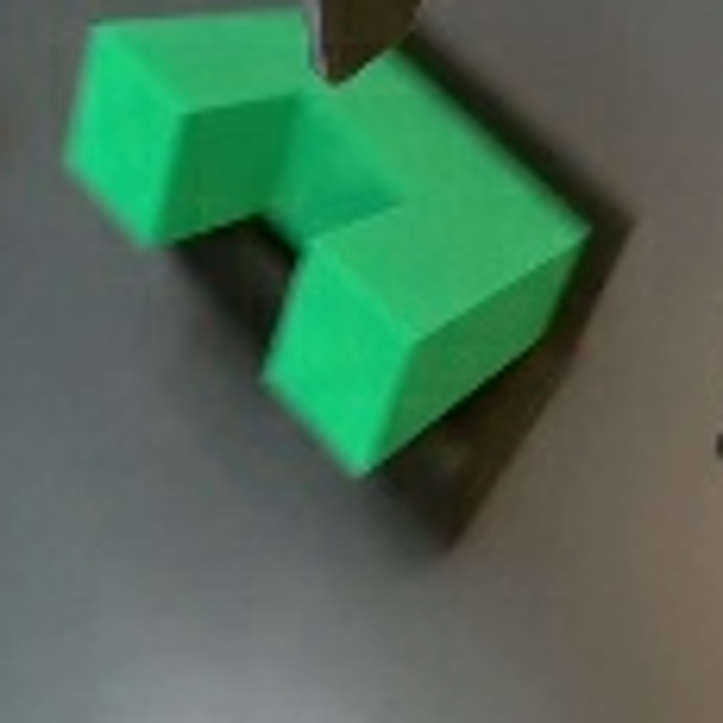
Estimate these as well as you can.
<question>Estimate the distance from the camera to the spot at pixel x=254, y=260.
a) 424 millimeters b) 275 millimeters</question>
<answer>b</answer>
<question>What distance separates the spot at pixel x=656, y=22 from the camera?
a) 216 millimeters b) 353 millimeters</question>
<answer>b</answer>
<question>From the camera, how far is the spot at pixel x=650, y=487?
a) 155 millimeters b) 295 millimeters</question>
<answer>b</answer>
